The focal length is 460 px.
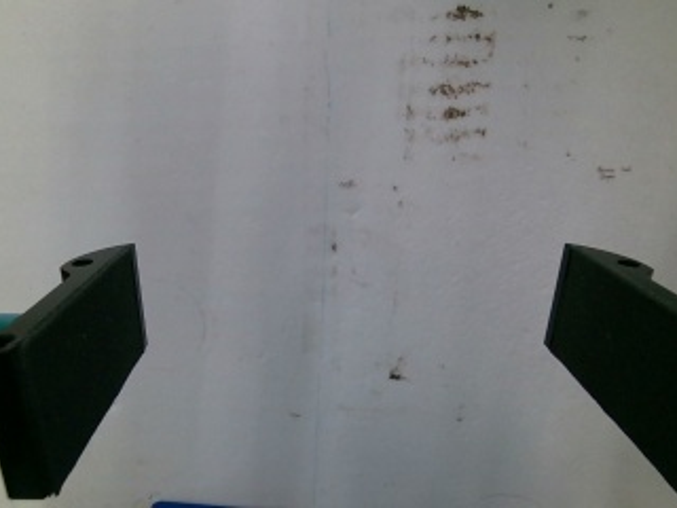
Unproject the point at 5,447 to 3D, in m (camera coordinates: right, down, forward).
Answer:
(-0.048, 0.028, 0.062)

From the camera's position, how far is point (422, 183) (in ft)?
0.754

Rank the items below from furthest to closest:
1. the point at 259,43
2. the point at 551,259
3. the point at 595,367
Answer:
the point at 551,259
the point at 259,43
the point at 595,367

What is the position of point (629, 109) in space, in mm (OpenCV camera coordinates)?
(139, -69, 229)

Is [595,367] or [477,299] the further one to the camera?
[477,299]

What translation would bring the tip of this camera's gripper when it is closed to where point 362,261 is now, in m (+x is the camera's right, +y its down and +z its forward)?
(0.011, -0.004, 0.121)

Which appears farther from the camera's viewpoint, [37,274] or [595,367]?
[37,274]

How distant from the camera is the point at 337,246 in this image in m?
0.233

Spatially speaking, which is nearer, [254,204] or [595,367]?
[595,367]

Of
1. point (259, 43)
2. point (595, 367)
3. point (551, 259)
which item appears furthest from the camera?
point (551, 259)

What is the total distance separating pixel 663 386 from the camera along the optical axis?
0.252 feet

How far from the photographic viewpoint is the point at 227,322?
0.775 feet

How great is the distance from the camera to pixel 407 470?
25.4cm

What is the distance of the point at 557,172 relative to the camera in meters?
0.232

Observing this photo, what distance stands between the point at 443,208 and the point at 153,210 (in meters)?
0.145

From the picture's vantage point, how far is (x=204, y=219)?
0.228 metres

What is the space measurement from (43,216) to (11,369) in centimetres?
20.0

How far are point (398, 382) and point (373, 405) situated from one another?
19 millimetres

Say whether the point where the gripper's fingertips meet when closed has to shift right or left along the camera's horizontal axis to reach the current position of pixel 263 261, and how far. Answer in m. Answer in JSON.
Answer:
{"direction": "left", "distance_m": 0.040}

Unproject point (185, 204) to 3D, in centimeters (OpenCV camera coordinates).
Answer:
(-7.7, -2.5, 22.6)

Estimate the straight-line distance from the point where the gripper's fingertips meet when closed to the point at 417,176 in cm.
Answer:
12.9

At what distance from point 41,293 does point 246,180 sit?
0.408 ft

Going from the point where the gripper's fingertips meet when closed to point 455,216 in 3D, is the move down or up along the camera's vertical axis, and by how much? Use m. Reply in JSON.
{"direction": "up", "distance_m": 0.026}

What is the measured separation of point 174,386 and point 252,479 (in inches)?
2.68

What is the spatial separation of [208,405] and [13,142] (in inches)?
6.61

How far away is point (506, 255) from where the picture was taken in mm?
237

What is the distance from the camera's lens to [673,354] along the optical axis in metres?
0.075
